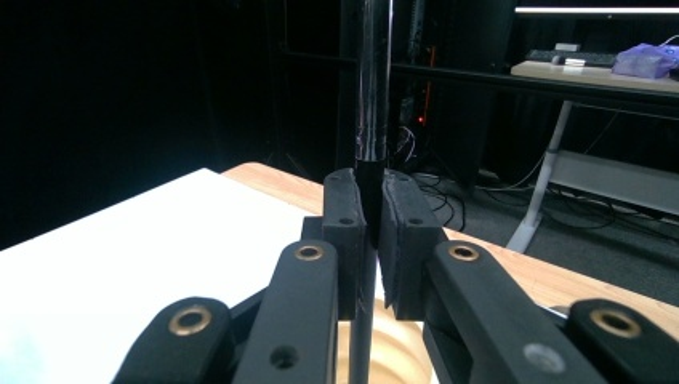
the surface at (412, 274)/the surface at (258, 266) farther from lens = The surface at (258, 266)
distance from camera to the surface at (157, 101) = 1.150 m
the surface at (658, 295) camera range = 1.266 m
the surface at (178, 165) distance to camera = 1.279 m
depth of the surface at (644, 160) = 1.300 m
